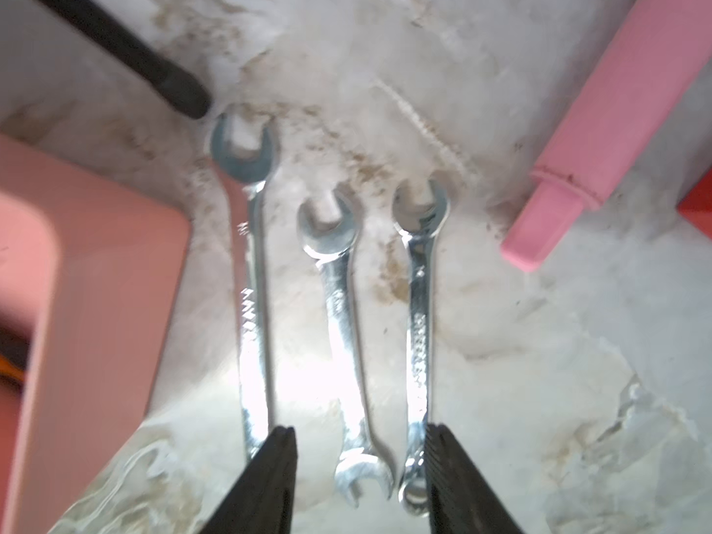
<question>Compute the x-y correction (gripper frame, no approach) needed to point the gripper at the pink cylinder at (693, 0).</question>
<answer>right by 12.2 cm / up by 11.2 cm</answer>
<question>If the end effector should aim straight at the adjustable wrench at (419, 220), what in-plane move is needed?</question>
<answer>right by 2.8 cm / up by 2.6 cm</answer>
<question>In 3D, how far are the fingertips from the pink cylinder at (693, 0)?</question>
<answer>18.7 cm</answer>
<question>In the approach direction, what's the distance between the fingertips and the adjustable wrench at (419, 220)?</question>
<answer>9.9 cm</answer>
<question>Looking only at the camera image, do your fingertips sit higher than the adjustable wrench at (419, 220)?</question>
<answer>no</answer>
